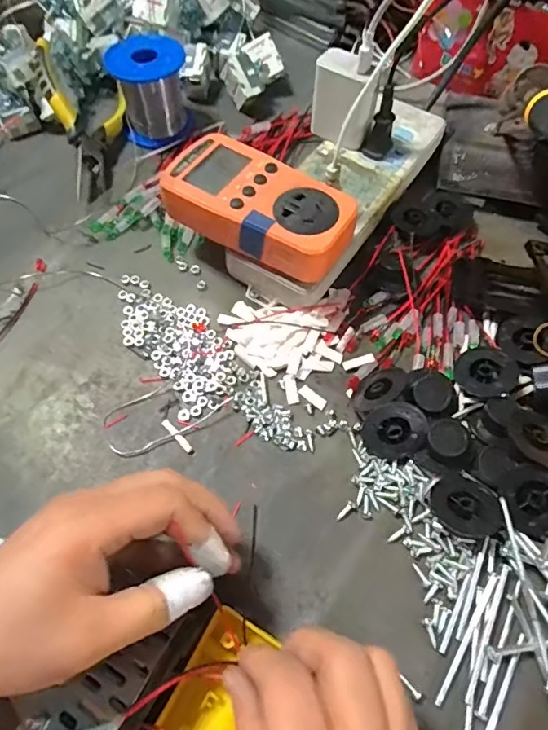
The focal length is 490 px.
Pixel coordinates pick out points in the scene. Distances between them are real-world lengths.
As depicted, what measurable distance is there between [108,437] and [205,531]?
0.390 feet

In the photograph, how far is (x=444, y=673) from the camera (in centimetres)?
25.0

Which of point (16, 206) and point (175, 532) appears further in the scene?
point (16, 206)

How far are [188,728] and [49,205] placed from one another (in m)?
0.39

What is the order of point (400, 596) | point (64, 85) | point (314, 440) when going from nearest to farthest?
1. point (400, 596)
2. point (314, 440)
3. point (64, 85)

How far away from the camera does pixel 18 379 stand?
33.0 cm

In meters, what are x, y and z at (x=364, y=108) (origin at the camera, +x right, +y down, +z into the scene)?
(0.072, -0.203, 0.387)

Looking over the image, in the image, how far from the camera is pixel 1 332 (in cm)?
34.8

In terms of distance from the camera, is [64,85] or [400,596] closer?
[400,596]

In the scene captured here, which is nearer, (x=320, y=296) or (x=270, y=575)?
(x=270, y=575)

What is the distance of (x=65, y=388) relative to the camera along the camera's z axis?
12.85 inches

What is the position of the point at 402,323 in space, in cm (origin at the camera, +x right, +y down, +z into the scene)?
(9.2, -3.0, 34.9)

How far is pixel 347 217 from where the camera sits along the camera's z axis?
0.32 meters

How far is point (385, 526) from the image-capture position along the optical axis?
0.932 ft

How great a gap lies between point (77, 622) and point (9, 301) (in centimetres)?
25.5

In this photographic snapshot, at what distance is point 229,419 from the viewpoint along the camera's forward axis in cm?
31.5

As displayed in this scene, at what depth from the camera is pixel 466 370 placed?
12.87 inches

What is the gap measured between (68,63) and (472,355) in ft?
1.50

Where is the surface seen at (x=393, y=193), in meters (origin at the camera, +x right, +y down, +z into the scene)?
(0.095, -0.137, 0.390)

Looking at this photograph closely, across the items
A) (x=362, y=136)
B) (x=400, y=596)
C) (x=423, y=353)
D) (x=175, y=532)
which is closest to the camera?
(x=175, y=532)

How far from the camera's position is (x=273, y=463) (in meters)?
0.30

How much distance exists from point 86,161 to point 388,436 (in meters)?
0.34

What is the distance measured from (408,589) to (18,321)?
1.034ft
